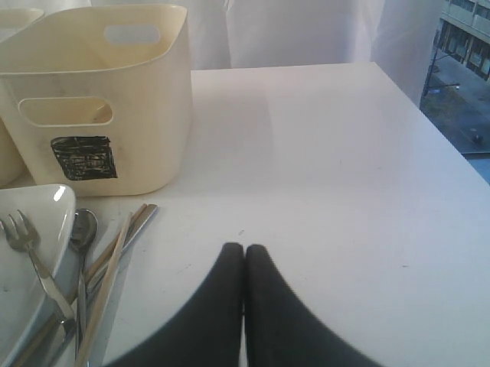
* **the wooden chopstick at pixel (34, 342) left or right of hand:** left
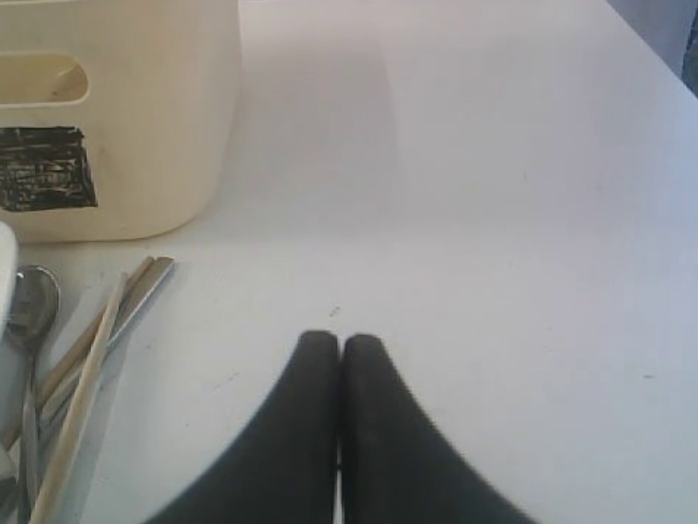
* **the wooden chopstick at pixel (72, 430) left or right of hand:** left
